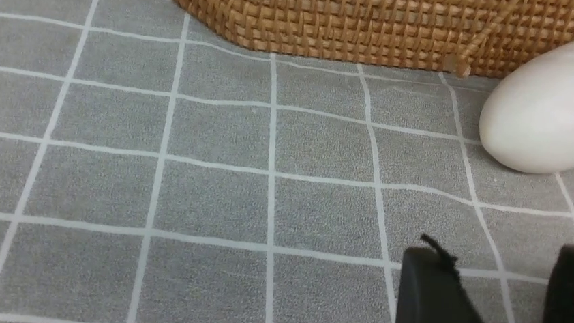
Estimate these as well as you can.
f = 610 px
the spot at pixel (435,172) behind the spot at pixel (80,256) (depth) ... 73 mm
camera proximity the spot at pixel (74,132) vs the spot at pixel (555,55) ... The spot at pixel (74,132)
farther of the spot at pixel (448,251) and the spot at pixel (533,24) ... The spot at pixel (533,24)
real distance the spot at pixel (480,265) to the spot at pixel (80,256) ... 163 mm
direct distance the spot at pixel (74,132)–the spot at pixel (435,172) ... 167 mm
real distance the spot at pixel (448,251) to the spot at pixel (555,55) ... 116 mm
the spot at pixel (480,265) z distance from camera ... 266 mm
